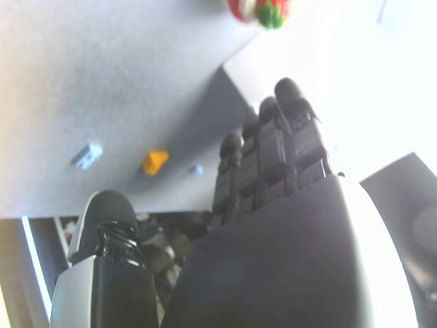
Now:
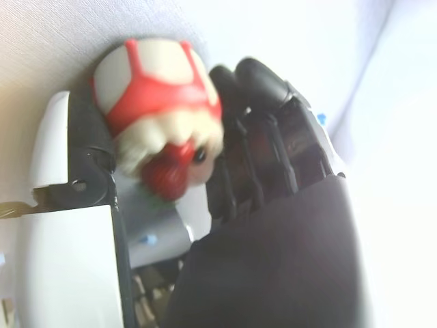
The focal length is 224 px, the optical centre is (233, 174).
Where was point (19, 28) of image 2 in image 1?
out of view
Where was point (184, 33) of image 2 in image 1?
out of view
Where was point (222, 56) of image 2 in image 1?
out of view
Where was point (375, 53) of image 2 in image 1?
out of view
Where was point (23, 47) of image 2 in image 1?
out of view
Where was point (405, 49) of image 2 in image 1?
out of view
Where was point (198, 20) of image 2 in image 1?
out of view
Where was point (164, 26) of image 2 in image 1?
out of view
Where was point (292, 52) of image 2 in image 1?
out of view
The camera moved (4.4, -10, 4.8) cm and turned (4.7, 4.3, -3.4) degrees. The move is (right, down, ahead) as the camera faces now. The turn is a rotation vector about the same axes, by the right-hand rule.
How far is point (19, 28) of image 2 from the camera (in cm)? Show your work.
Match in image 1: out of view, so can't triangulate
Estimated depth: about 8.2 cm
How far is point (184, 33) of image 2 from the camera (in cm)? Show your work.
Match in image 1: out of view, so can't triangulate
Estimated depth: about 11.8 cm
